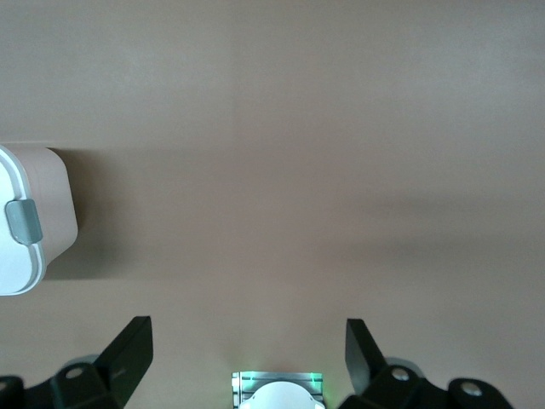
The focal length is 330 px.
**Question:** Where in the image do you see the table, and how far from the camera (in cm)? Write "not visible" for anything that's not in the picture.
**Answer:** (247, 354), 70 centimetres

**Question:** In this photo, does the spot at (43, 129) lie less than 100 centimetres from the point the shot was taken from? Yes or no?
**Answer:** yes

